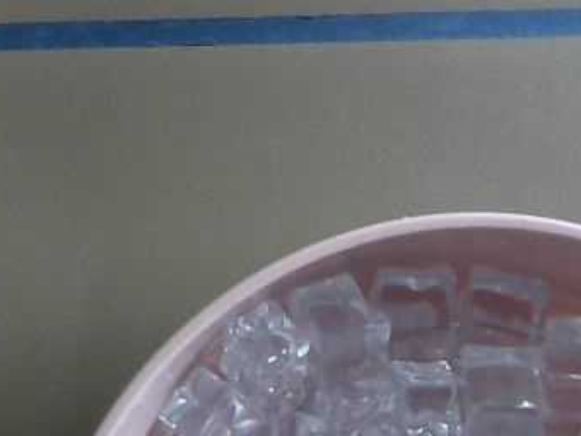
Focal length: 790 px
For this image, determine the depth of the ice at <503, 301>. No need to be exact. Around 0.23 m.
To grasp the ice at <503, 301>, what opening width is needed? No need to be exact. It measures about 0.02 m.
